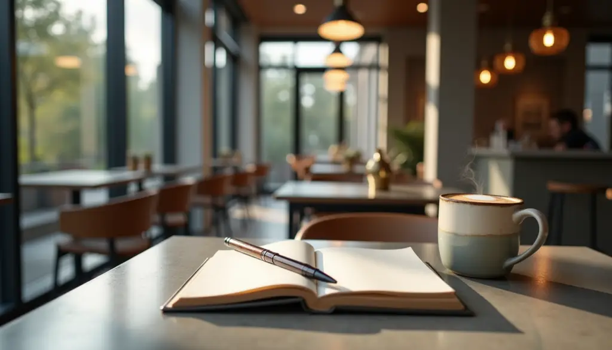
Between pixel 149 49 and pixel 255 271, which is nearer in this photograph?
pixel 255 271

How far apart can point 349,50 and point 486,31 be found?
2.69m

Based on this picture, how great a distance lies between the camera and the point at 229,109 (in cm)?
949

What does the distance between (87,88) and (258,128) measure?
21.1 feet

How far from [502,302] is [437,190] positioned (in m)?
2.20

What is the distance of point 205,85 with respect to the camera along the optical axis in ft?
21.3

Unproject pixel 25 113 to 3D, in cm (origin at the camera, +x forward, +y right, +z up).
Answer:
(327, -180, 39)

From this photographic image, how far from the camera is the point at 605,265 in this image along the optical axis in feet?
3.40

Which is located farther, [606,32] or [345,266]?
[606,32]

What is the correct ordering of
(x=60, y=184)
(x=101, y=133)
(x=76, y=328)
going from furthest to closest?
1. (x=101, y=133)
2. (x=60, y=184)
3. (x=76, y=328)

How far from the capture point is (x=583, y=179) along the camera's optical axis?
454 cm

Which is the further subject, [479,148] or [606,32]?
[606,32]

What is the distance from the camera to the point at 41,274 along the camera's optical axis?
12.1ft

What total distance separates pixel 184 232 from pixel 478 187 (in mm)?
4163

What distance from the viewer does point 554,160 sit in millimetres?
4535

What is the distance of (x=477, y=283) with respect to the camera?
0.88 meters

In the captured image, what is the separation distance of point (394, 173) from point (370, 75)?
696 centimetres

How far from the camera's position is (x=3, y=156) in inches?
111

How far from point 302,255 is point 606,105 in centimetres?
1101

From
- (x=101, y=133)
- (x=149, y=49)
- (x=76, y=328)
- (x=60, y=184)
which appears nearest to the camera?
(x=76, y=328)

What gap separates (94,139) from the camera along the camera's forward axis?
4.28 m

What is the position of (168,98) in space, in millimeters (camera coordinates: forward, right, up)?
(6109, -1649, 916)

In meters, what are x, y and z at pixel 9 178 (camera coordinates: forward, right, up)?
(2.83, -1.64, -0.02)
